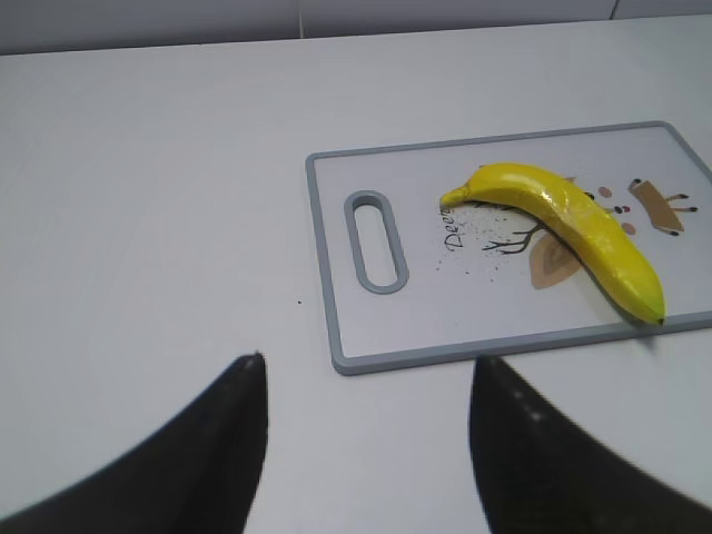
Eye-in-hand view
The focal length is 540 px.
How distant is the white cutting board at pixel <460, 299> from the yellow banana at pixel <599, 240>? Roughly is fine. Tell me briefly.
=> Approximately 11 cm.
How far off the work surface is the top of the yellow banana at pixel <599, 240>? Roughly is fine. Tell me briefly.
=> Its top is 4 cm up.
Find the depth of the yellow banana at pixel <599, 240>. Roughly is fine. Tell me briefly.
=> The camera is 40 cm from the yellow banana at pixel <599, 240>.
